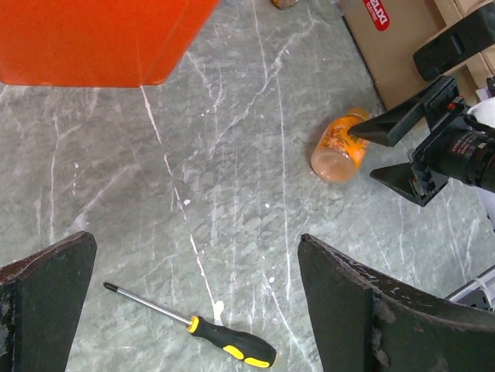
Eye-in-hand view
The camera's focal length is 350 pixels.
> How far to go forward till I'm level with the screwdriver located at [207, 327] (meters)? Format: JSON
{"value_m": 0.047}
